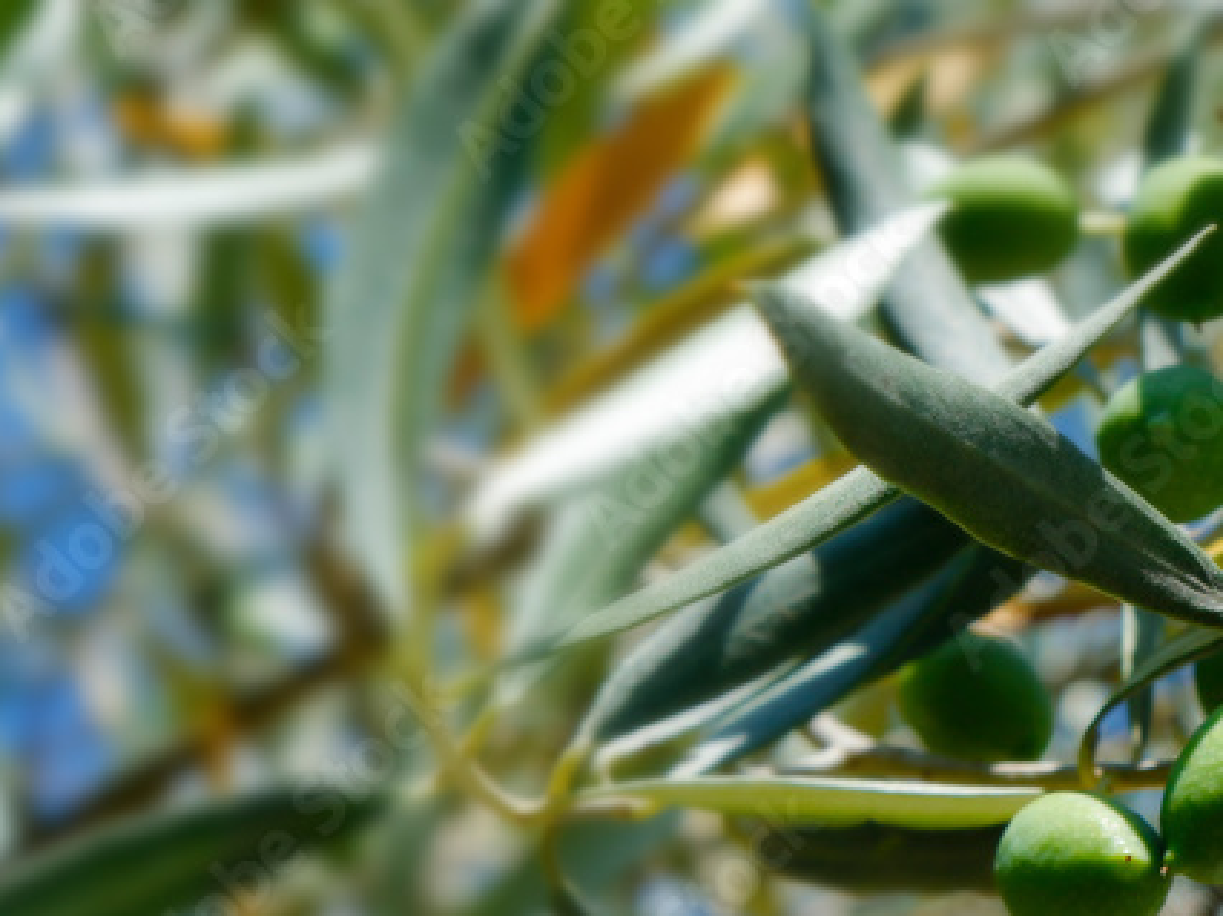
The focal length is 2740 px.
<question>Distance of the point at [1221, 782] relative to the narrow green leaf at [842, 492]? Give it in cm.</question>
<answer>My estimate is 4.1 cm.</answer>
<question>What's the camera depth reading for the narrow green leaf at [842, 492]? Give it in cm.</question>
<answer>Looks like 23.5 cm.</answer>
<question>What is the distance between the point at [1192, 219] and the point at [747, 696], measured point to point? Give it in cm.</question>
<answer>roughly 6.9 cm</answer>
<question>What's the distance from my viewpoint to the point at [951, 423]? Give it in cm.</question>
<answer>Depth: 22.1 cm.</answer>
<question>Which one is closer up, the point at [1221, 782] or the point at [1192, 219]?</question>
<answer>The closer one is the point at [1221, 782].</answer>
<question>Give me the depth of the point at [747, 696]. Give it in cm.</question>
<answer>Maybe 29.4 cm.</answer>
